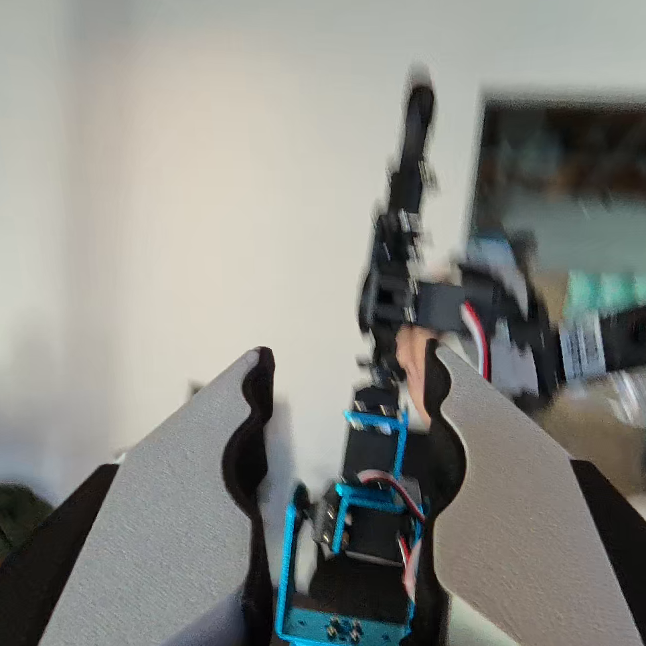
- Which is nearer in depth, pixel (229, 314) or pixel (360, 397)?
- pixel (360, 397)
- Is pixel (139, 615) nearer the camera than pixel (365, 21), or is it the reverse?
- pixel (139, 615)
- Is the separation between the white wall at pixel (196, 172) and the camera under 1.6 m? True or false?
- false
- Distance of pixel (441, 82) from the lens? (Unit: meters)
- 2.42 m
- Report the depth value at pixel (72, 178). (Unit: meters)
- 2.90 m
- i need the depth for pixel (127, 342)
(Unit: meters)
- 2.82 m
- How far is pixel (72, 178) away from the white wall at pixel (196, 172)? (Unit: meters)
- 0.68 m
